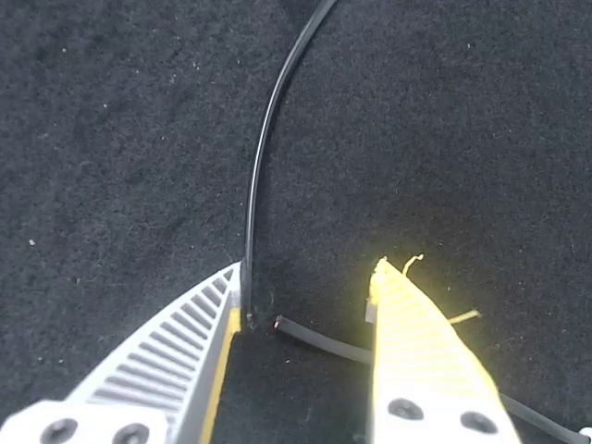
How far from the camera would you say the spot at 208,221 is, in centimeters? 14.4 cm
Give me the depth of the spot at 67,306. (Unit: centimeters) 13.2 cm
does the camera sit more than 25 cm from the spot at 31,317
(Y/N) N
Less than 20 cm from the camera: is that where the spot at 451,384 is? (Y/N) Y
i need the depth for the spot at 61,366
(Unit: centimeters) 13.0 cm
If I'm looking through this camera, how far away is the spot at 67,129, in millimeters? 138 mm
